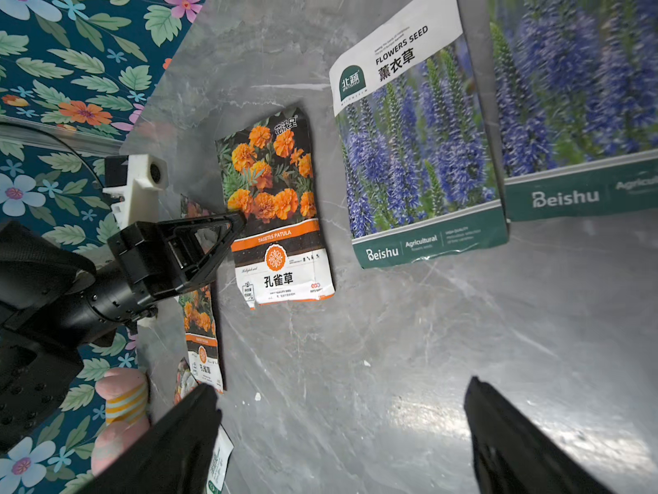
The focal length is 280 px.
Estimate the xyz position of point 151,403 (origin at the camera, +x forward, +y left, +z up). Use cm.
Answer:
(60.3, 38.4, -31.5)

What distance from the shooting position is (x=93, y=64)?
48.9cm

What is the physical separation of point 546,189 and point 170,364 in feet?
1.99

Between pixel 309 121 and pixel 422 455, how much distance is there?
0.28 m

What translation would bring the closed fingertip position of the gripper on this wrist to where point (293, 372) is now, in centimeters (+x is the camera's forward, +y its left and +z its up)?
(19.9, 4.3, -7.4)

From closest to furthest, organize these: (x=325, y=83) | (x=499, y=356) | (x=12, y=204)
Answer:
(x=499, y=356) < (x=325, y=83) < (x=12, y=204)

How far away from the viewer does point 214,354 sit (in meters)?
0.39

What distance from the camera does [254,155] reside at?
0.30m

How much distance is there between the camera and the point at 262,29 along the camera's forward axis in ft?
1.02

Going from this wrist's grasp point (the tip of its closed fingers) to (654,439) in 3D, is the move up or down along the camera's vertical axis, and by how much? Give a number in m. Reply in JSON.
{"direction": "down", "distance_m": 0.034}

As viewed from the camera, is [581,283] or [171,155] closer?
[581,283]

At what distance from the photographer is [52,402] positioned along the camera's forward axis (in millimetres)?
247

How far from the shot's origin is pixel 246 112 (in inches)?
13.21

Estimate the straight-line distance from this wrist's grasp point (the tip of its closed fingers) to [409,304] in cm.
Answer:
12.3

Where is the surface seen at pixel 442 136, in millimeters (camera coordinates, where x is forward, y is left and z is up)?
(186, -77, 70)

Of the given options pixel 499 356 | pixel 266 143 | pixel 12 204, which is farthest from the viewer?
pixel 12 204

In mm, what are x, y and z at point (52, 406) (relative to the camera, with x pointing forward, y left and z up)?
(248, 246, -131)

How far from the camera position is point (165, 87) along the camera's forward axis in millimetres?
509

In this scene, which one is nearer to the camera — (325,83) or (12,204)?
(325,83)

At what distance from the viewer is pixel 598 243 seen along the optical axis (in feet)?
0.45

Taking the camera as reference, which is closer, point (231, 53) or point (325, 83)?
point (325, 83)

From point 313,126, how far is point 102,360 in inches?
28.82

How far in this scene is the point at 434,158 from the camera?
0.19 metres

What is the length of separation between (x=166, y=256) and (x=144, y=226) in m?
0.03

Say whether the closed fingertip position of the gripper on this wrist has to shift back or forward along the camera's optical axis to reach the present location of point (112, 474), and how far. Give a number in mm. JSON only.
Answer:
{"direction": "back", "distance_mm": 37}

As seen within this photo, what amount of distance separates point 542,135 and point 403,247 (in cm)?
10.1

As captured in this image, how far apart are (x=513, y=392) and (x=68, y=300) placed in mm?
361
